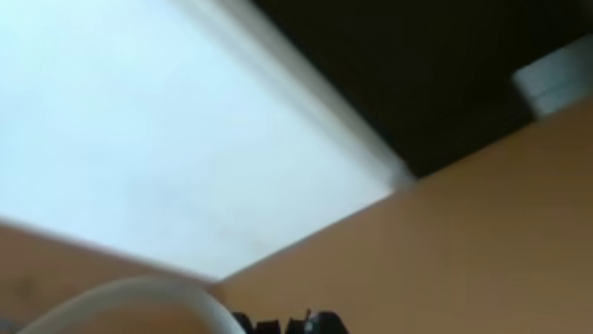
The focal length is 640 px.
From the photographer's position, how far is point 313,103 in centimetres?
77.0

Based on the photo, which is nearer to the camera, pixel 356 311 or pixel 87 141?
pixel 87 141

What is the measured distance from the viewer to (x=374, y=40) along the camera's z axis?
36.06 inches

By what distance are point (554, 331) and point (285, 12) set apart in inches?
22.89

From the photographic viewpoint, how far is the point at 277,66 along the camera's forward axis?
2.240 feet

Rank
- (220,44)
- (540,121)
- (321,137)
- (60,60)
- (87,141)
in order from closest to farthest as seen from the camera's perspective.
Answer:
(60,60)
(220,44)
(87,141)
(321,137)
(540,121)

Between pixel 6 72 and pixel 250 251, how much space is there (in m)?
0.621

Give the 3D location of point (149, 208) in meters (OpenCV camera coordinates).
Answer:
(-0.192, 0.053, 0.839)

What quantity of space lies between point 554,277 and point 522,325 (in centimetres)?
8.1

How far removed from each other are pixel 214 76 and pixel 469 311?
0.560 metres

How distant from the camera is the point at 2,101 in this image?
22.23 inches

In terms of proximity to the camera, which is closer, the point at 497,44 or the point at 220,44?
the point at 220,44

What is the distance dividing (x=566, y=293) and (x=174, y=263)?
22.92 inches

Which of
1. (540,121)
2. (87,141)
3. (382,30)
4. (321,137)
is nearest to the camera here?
(87,141)

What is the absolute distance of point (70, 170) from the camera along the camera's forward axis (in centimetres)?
69.6

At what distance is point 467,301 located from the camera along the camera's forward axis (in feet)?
3.190

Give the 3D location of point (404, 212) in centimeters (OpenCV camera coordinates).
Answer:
(17.3, 7.2, 105.3)

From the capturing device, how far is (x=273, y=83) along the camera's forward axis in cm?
68.8

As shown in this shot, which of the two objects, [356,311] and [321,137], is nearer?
[321,137]

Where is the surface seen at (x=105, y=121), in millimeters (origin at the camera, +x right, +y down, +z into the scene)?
(-193, -46, 642)

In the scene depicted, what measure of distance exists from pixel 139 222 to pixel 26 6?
432 mm

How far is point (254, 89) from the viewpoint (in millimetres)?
679

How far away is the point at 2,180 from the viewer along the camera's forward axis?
674 millimetres
